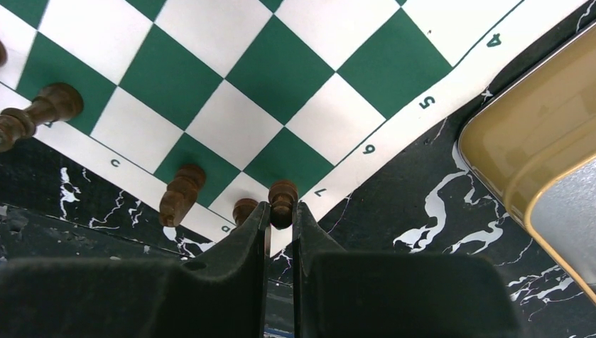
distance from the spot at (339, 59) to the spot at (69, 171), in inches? 6 in
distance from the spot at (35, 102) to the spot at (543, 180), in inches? 8 in
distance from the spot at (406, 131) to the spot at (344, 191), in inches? 2 in
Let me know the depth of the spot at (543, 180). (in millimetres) 109 mm
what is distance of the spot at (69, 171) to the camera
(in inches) 7 in
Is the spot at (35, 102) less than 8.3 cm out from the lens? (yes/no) no
